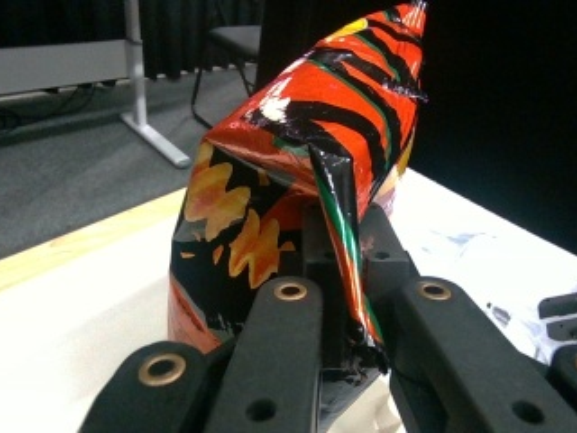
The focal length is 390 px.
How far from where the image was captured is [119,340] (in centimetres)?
32.8

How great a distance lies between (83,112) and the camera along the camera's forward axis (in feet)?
6.17

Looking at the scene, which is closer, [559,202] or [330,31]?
[559,202]

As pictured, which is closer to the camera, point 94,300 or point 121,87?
point 94,300

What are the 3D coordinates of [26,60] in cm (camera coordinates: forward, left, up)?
(142.5, 93.7, 55.8)

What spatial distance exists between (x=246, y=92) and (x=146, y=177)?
1.04 m

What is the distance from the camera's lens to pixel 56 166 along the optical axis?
152.8 cm

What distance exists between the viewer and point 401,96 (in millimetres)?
114

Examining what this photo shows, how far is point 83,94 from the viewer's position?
6.587ft

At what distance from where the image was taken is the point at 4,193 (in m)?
1.37

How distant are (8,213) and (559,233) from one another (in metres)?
1.72

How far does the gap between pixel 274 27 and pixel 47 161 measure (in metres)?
1.01

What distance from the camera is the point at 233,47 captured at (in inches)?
65.82

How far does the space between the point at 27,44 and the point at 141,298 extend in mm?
1931

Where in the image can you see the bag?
[300,154]

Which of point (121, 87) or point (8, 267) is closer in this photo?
point (8, 267)

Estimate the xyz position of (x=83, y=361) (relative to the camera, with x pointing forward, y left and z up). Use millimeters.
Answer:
(309, 159, -113)

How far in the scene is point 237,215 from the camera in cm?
11.2
